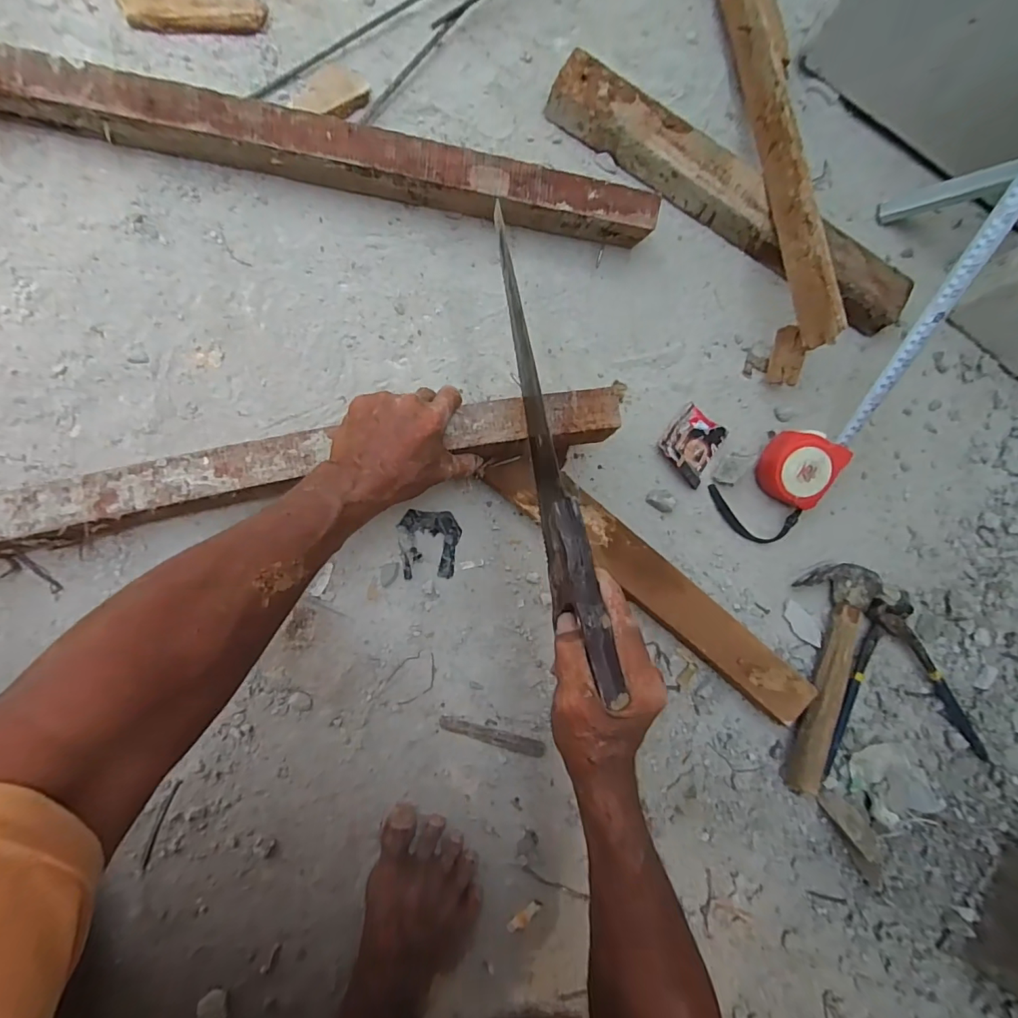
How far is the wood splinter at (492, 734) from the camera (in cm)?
46.9
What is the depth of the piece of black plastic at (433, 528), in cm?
47.9
